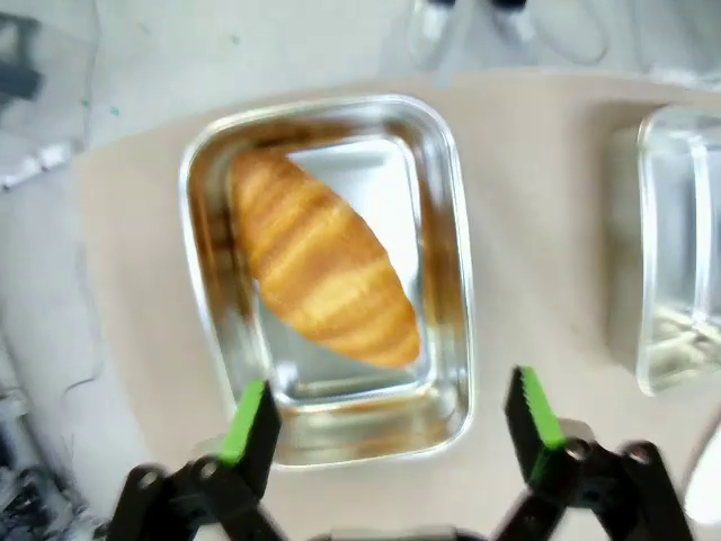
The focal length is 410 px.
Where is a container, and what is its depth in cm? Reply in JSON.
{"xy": [384, 152], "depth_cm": 22.2}
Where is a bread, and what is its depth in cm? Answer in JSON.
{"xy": [319, 264], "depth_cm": 19.6}
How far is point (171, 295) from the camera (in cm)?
24.2
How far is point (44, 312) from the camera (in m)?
1.135
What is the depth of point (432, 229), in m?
0.225
